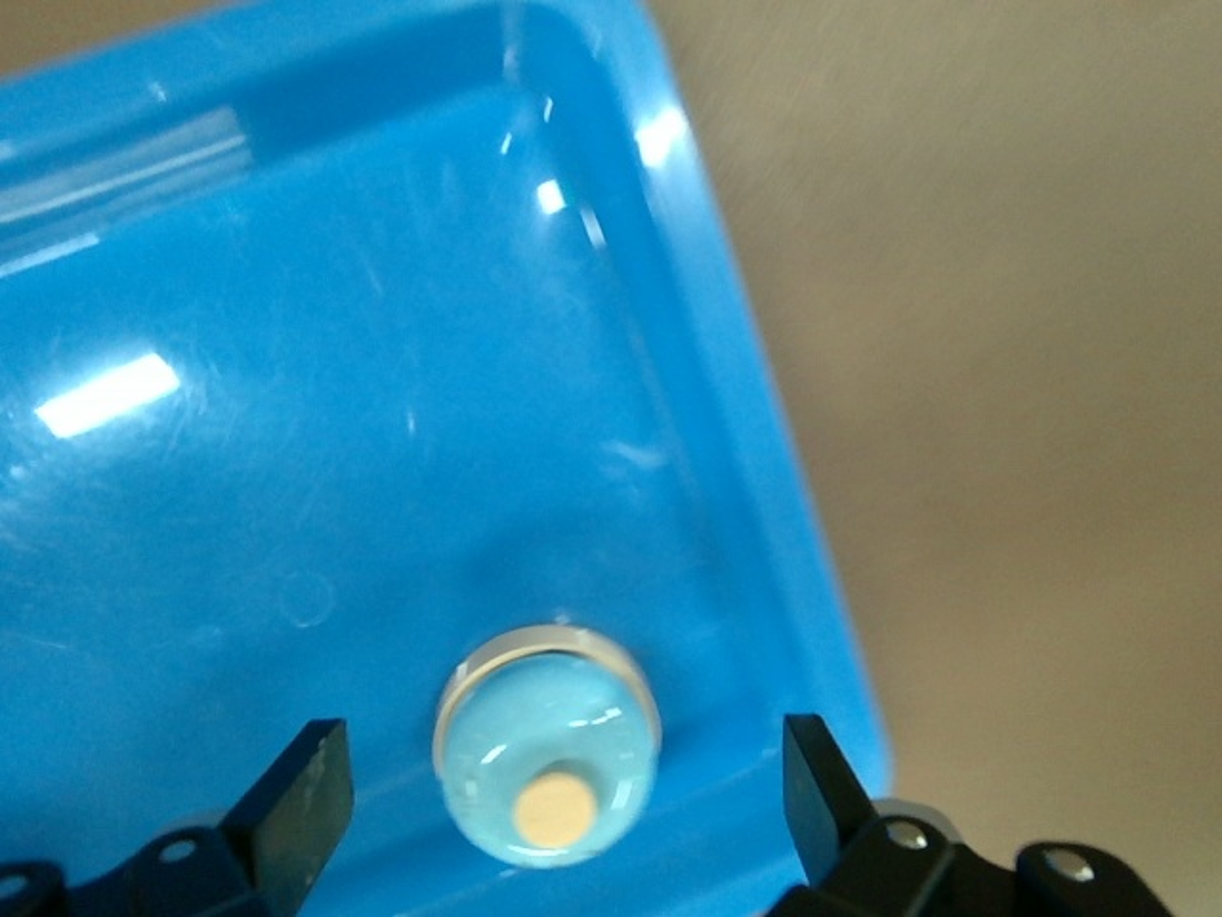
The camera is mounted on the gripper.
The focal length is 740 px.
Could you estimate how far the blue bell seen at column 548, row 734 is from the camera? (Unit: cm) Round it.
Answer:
Roughly 19 centimetres.
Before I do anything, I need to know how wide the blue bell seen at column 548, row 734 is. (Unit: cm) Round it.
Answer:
Approximately 6 centimetres.
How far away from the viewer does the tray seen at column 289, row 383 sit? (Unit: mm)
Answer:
Close to 195 millimetres.
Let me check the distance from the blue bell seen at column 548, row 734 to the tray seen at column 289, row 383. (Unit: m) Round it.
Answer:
0.11 metres or so.
